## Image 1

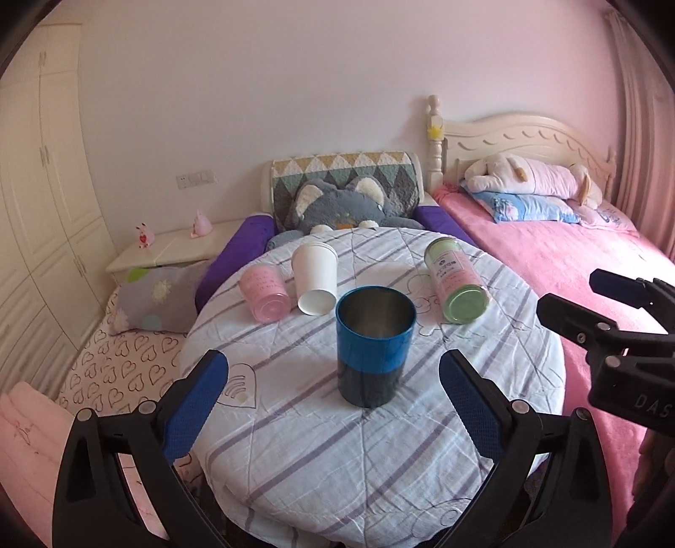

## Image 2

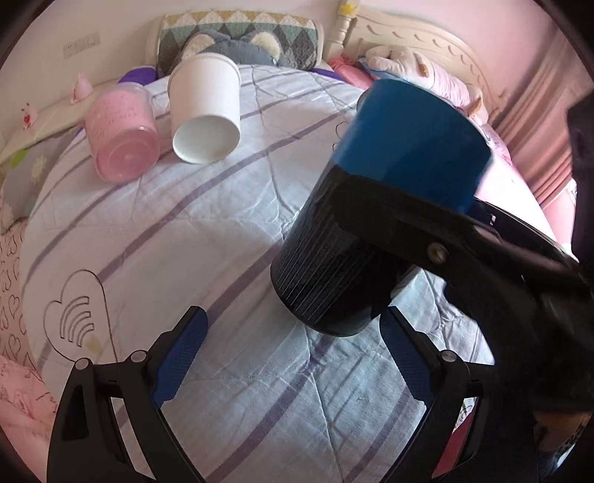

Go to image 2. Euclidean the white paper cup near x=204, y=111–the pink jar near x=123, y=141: 0.061 metres
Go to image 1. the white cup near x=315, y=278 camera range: 0.345 metres
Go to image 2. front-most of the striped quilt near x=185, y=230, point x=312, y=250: point x=312, y=250
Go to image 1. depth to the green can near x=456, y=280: 0.298 metres
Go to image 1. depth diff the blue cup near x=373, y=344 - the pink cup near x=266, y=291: -0.150 metres
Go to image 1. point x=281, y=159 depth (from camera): 1.175 metres
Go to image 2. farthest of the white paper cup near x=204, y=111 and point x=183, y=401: the white paper cup near x=204, y=111
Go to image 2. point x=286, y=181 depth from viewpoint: 0.174 metres
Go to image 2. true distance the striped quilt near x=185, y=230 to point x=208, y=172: 0.054 metres
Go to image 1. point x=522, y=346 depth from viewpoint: 0.259 metres
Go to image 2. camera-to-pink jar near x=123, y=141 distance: 0.112 metres
